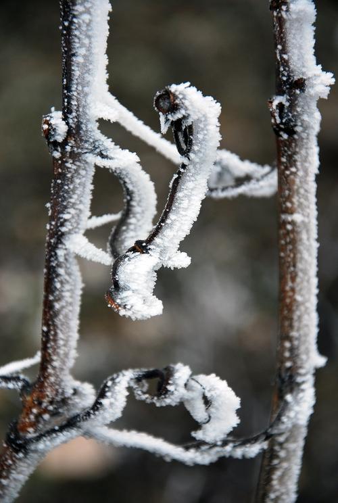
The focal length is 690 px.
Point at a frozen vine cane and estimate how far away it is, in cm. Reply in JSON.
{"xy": [179, 201], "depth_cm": 14.2}
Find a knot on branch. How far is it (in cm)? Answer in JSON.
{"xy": [282, 117], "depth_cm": 15.3}
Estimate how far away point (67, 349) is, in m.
0.160
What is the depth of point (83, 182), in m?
0.152
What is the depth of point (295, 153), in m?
0.156
